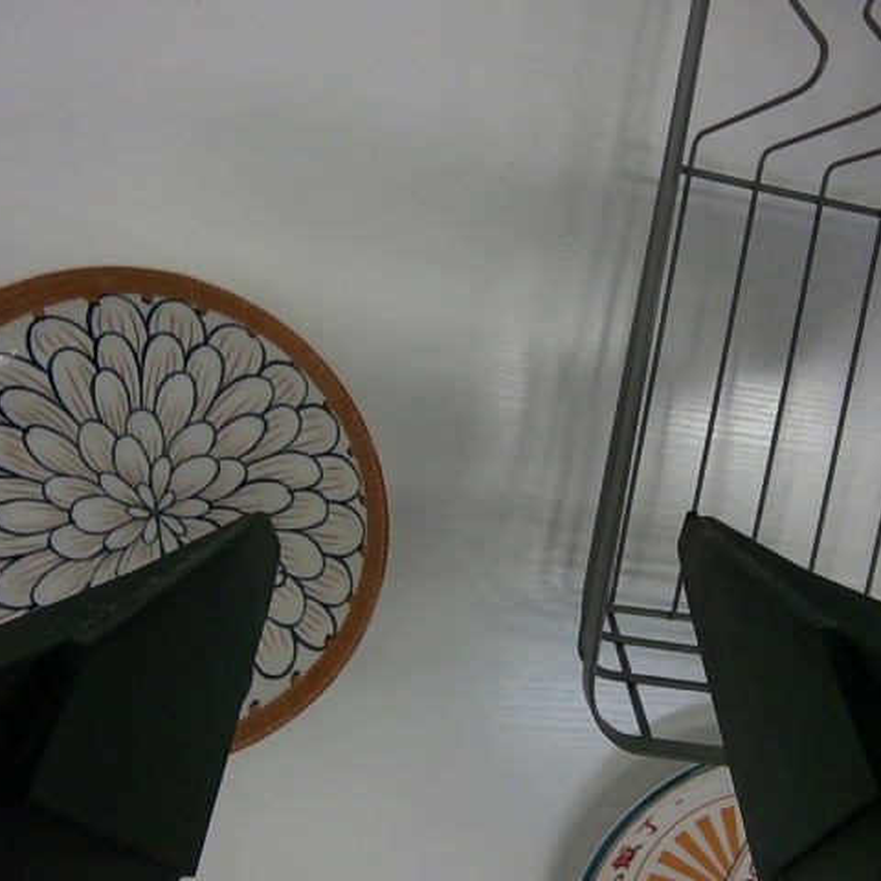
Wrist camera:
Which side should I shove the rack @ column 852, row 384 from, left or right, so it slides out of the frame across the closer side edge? Left
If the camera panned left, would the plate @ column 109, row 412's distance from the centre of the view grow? No
